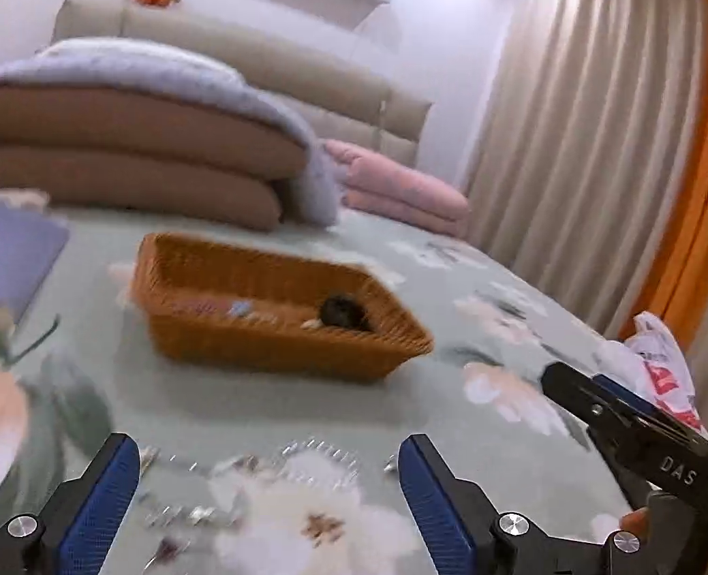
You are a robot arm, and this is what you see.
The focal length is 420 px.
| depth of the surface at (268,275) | 19 inches |
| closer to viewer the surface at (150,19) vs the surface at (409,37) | The surface at (150,19) |
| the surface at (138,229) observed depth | 24 inches |
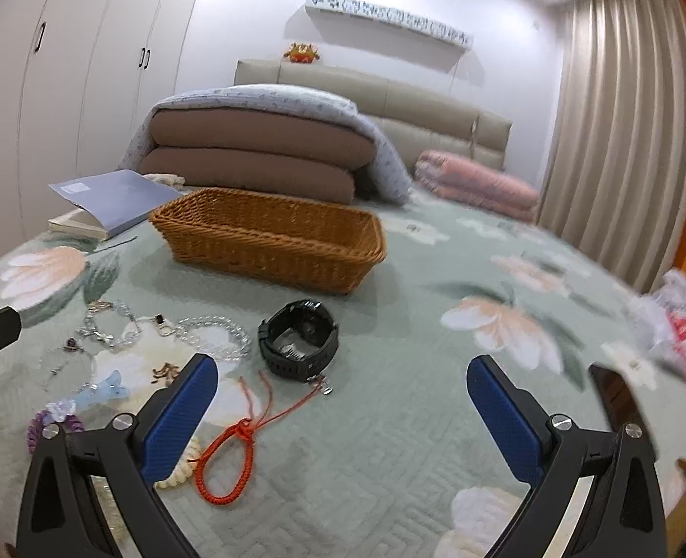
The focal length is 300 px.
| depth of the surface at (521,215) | 54 inches |
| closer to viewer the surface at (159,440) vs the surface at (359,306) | The surface at (159,440) |
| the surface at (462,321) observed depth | 14 inches |
